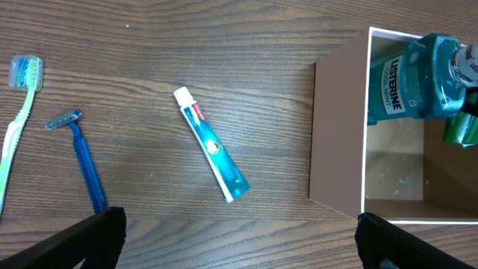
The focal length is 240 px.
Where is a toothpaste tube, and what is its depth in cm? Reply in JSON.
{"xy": [234, 186], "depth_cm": 28.9}
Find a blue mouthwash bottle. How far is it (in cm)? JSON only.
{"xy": [420, 81], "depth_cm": 21.4}
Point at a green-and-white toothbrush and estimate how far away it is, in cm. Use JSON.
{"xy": [25, 77], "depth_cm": 24.7}
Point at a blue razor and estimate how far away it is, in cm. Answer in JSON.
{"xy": [67, 119], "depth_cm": 25.5}
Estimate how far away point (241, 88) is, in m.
0.31
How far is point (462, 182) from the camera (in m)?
0.30
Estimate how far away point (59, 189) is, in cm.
25.9
